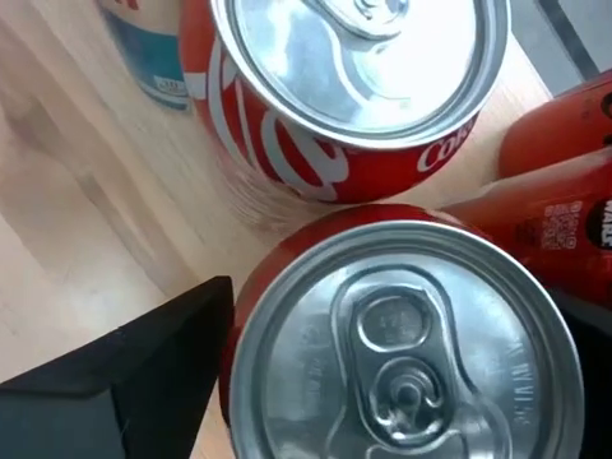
Estimate the distance from the camera to the Coca-Cola can @ <352, 89>. Report lengths in m. Answer: 0.064 m
Could you tell me how far apart the red can @ <406, 342> and the Coca-Cola can @ <352, 89> really are, in m? Answer: 0.042 m
Is point <13, 182> more distant from the camera than 0.1 m? Write 1 for yes and 0 for no. Answer: 1
